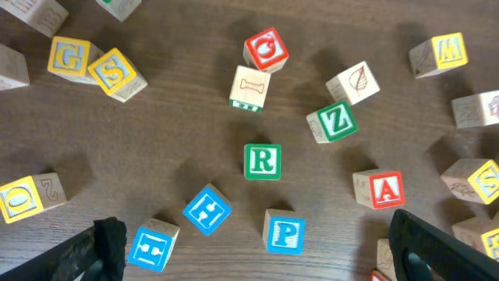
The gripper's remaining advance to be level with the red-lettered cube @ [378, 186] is 4 inches.
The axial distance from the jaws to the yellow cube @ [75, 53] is 6 inches.
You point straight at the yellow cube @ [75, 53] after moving 6 inches to the left and 2 inches up.
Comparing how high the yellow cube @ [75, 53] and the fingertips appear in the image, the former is higher.
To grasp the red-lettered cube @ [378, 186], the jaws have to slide right.
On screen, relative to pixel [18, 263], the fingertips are higher.
